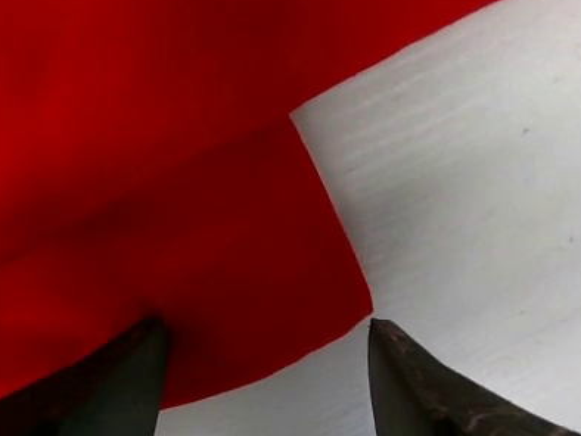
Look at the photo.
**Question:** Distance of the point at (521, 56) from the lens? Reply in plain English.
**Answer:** Around 12.9 cm.

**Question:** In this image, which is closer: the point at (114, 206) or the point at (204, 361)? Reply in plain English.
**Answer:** The point at (114, 206) is in front.

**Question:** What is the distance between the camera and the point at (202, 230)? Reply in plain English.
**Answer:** 13.5 cm from the camera.

